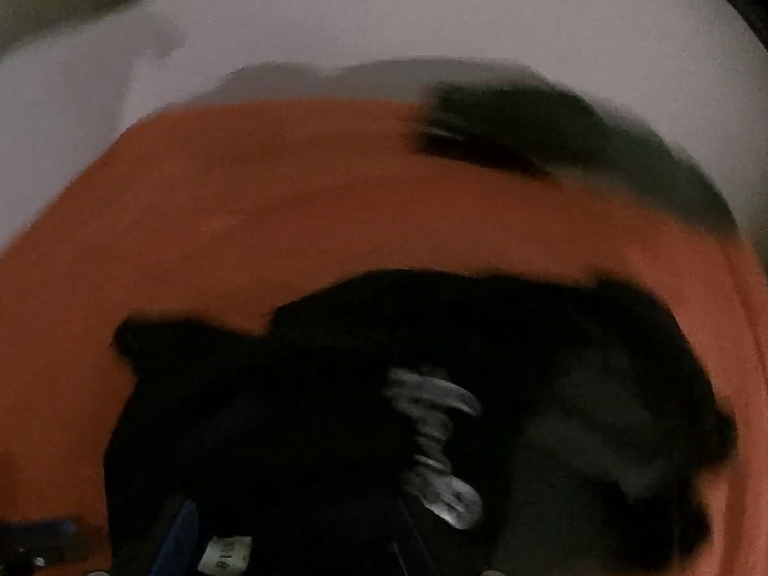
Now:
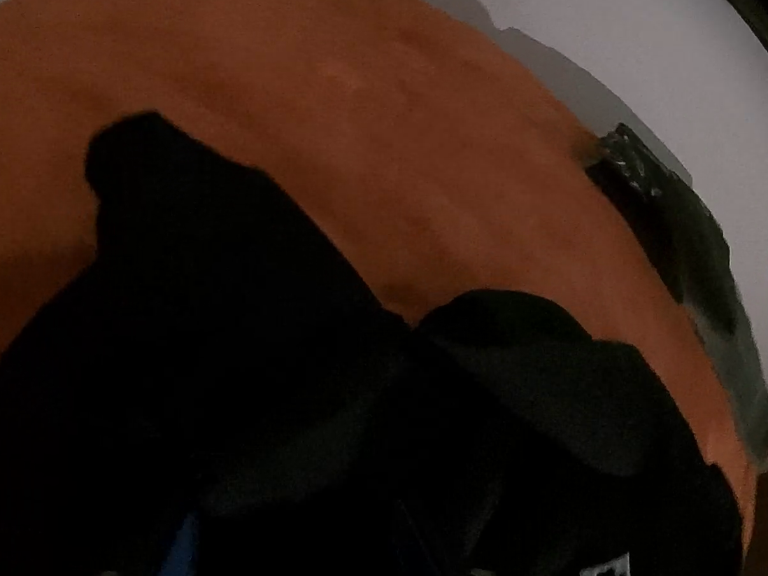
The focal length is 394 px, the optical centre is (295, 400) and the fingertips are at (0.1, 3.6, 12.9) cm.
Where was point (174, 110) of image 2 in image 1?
[141, 298]
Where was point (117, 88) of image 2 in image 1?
[107, 302]
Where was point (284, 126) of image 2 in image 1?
[203, 280]
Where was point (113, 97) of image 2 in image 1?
[108, 308]
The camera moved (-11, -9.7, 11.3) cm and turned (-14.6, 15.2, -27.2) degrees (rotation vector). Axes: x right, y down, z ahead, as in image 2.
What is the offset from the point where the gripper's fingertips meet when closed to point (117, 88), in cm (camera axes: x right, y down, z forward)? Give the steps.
Match in image 1: (107, 302)
Lens distortion: too large to triangulate
Depth by eye ≈ 14.4 cm
Right of the camera ≈ -9.5 cm
Down from the camera ≈ -16.7 cm
Offset = (right, down, depth) − fingertips = (-9.5, -16.7, 14.4) − (0.1, 3.6, 12.9) = (-9.6, -20.3, 1.5) cm
Is that point where the fingertips would close? no
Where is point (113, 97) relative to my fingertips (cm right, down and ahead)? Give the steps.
Match in image 1: (108, 308)
Lens distortion: too large to triangulate
Depth by eye ≈ 14.2 cm
Right of the camera ≈ -9.4 cm
Down from the camera ≈ -15.7 cm
Offset = (right, down, depth) − fingertips = (-9.4, -15.7, 14.2) − (0.1, 3.6, 12.9) = (-9.5, -19.3, 1.3) cm
Is that point where the fingertips would close? no
